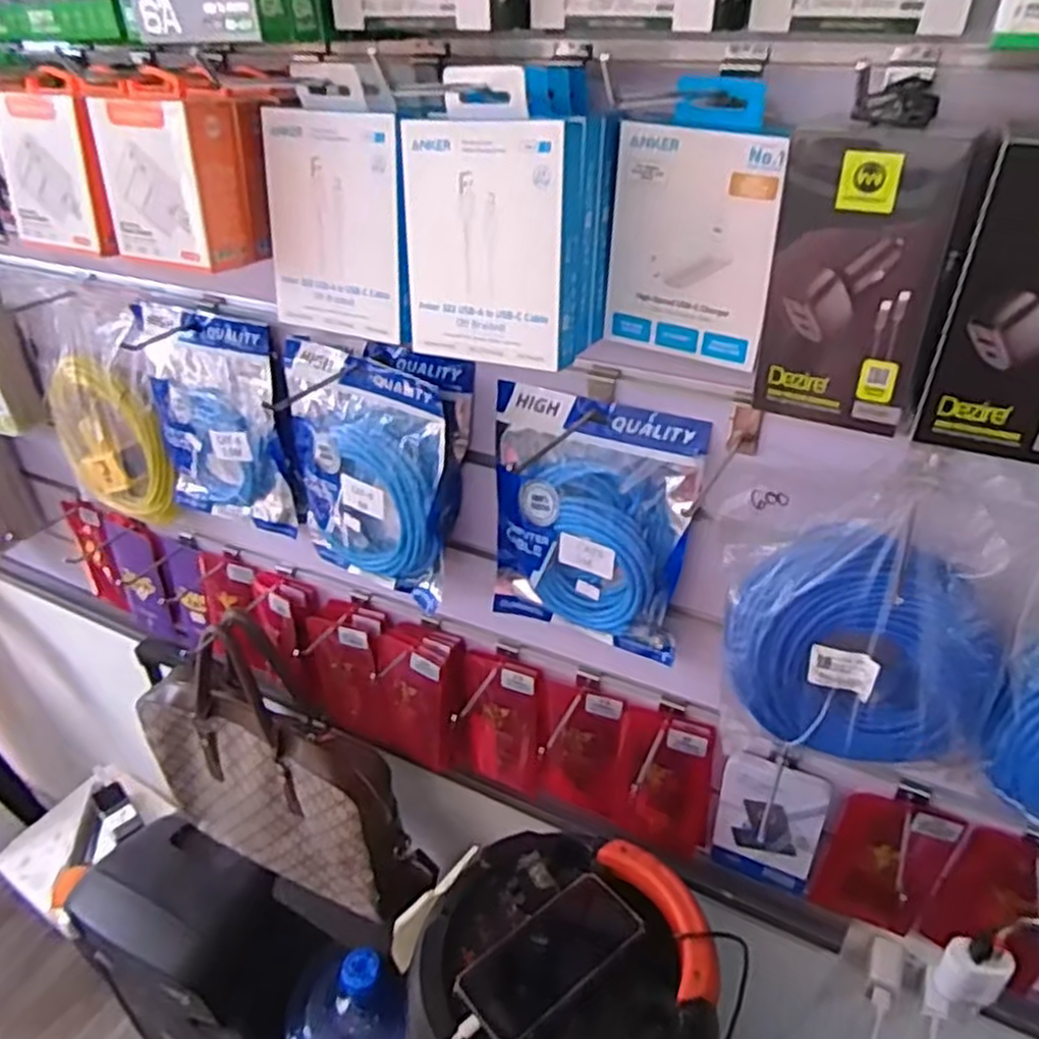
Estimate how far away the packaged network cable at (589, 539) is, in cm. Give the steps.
Edge pixels: (629, 406), (591, 636)
True size: about 19.5 cm
Size in the image = sqrt((629 - 591)^2 + (636 - 406)^2) = 233 px
Focal length: about 780 px
Distance from the camera = focal length * true size / size in the image = 780 * 19.5 / 233 = 65.3 cm
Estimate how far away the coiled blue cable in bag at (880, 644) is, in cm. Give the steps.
Edge pixels: (723, 642), (1002, 642)
True size: about 19.5 cm
Size in the image = 1002 - 723 = 279 px
Distance from the camera = focal length * true size / size in the image = 780 * 19.5 / 279 = 54.5 cm
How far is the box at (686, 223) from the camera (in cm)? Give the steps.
Edge pixels: (719, 76), (675, 356)
True size: about 16.8 cm
Size in the image = sqrt((719 - 675)^2 + (356 - 76)^2) = 283 px
Distance from the camera = focal length * true size / size in the image = 780 * 16.8 / 283 = 46.3 cm
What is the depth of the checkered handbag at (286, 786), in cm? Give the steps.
Edge pixels: (147, 640), (404, 909)
True size: about 45.3 cm
Size in the image = sqrt((404 - 147)^2 + (909 - 640)^2) = 372 px
Distance from the camera = focal length * true size / size in the image = 780 * 45.3 / 372 = 95.0 cm
